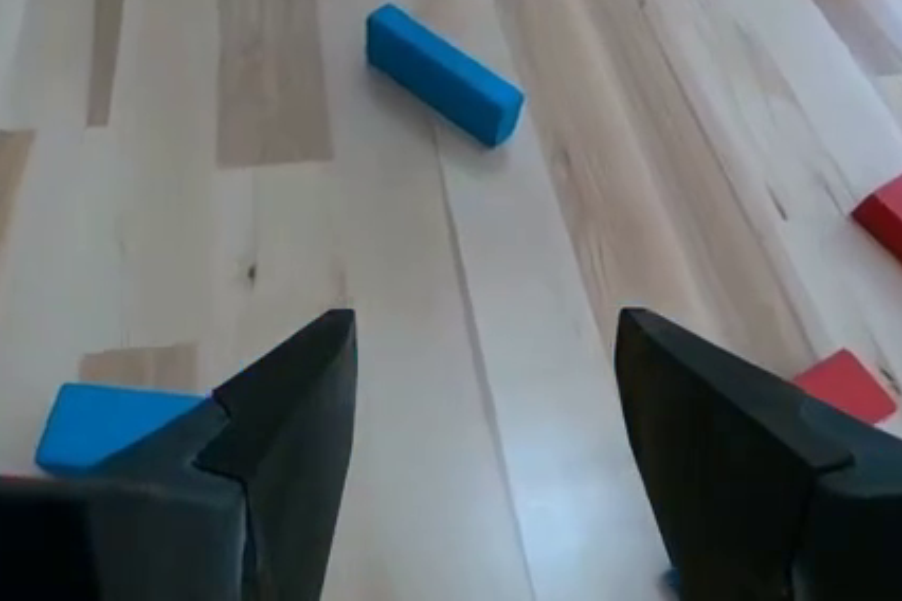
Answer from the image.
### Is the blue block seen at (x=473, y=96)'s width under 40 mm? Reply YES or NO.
YES

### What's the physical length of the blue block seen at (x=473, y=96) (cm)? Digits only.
7.7

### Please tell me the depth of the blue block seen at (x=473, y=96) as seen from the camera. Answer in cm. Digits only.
27.9

